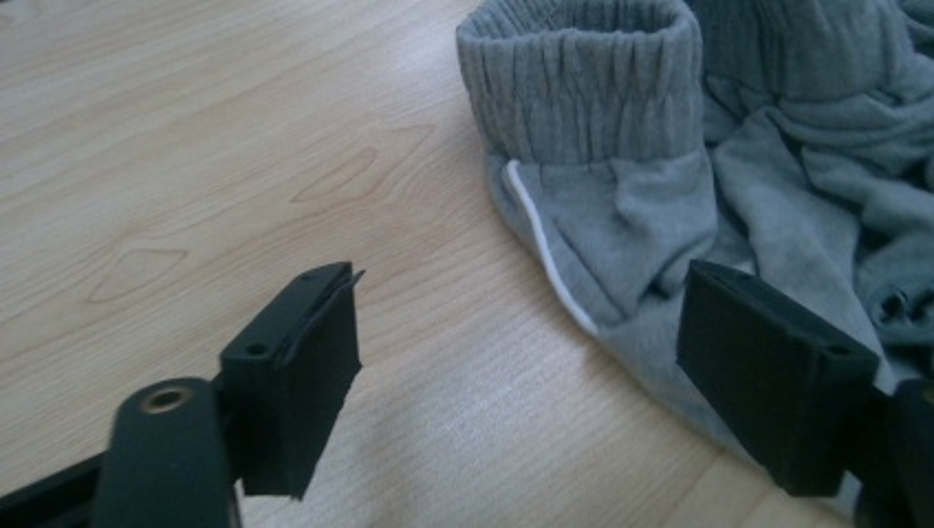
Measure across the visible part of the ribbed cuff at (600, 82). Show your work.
Real size ≈ 7.2 cm
Opposite edges: (465, 82), (697, 82)
Size in pixels = 697 - 465 = 232 px
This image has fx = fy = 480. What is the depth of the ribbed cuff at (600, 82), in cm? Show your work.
Distance from the camera = focal length · real size / size in pixels = 480 · 7.2 / 232 = 14.9 cm
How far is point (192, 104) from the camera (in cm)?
19.3
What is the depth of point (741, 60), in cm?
16.9
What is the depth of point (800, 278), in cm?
13.3
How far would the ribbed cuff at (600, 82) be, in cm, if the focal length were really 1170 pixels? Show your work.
Distance from the camera = focal length · real size / size in pixels = 1170 · 7.2 / 232 = 36.3 cm
